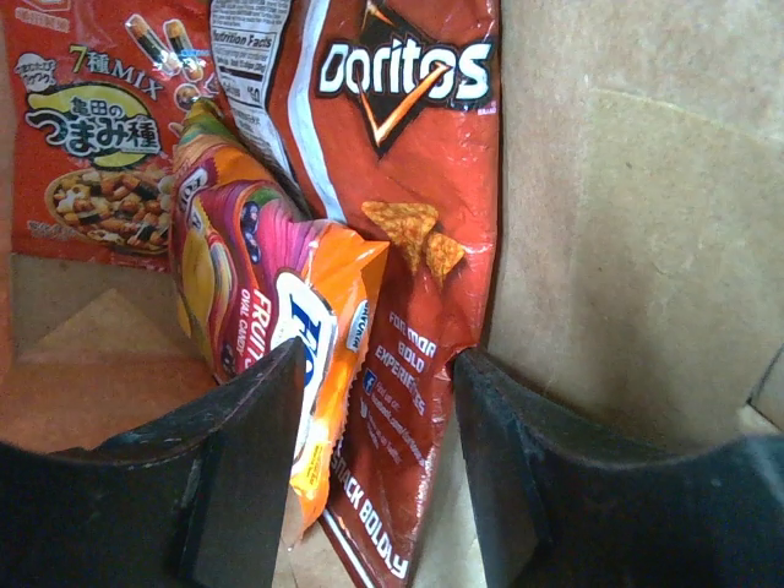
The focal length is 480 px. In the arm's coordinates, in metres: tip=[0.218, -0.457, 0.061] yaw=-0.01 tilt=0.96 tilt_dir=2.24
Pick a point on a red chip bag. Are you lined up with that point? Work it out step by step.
Red chip bag: at (418, 184)
Going straight down, the gripper lands at: (380, 356)
Error right in the picture ≈ 0.015 m
Error up in the picture ≈ 0.052 m
Picture right, in the arm's axes = (cos(yaw), sin(yaw)) = (cos(-0.01), sin(-0.01)) = (1.000, -0.010)
Picture up, in the arm's axes = (-sin(yaw), cos(yaw)) = (0.010, 1.000)
Move = error right × picture right + error up × picture up = 0.015 × (1.000, -0.010) + 0.052 × (0.010, 1.000) = (0.016, 0.052) m
New position = tip + move = (0.218, -0.457) + (0.016, 0.052) = (0.234, -0.405) m
Length of the move = √(0.016² + 0.052²) = 0.054 m
Lined up (within 0.02 m)? 0.054 ≥ 0.02, so no
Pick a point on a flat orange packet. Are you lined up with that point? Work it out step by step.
Flat orange packet: at (98, 123)
Going straight down, the gripper lands at: (380, 356)
Error right in the picture ≈ -0.173 m
Error up in the picture ≈ 0.087 m
Picture right, in the arm's axes = (cos(yaw), sin(yaw)) = (cos(-0.01), sin(-0.01)) = (1.000, -0.010)
Picture up, in the arm's axes = (-sin(yaw), cos(yaw)) = (0.010, 1.000)
Move = error right × picture right + error up × picture up = -0.173 × (1.000, -0.010) + 0.087 × (0.010, 1.000) = (-0.172, 0.089) m
New position = tip + move = (0.218, -0.457) + (-0.172, 0.089) = (0.046, -0.368) m
Length of the move = √((-0.172)² + 0.089²) = 0.194 m
Lined up (within 0.02 m)? 0.194 ≥ 0.02, so no
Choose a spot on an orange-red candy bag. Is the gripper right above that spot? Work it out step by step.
Orange-red candy bag: at (259, 282)
Going straight down, the gripper lands at: (380, 356)
Error right in the picture ≈ -0.059 m
Error up in the picture ≈ 0.018 m
Picture right, in the arm's axes = (cos(yaw), sin(yaw)) = (cos(-0.01), sin(-0.01)) = (1.000, -0.010)
Picture up, in the arm's axes = (-sin(yaw), cos(yaw)) = (0.010, 1.000)
Move = error right × picture right + error up × picture up = -0.059 × (1.000, -0.010) + 0.018 × (0.010, 1.000) = (-0.059, 0.019) m
New position = tip + move = (0.218, -0.457) + (-0.059, 0.019) = (0.159, -0.438) m
Length of the move = √((-0.059)² + 0.019²) = 0.062 m
Lined up (within 0.02 m)? 0.062 ≥ 0.02, so no
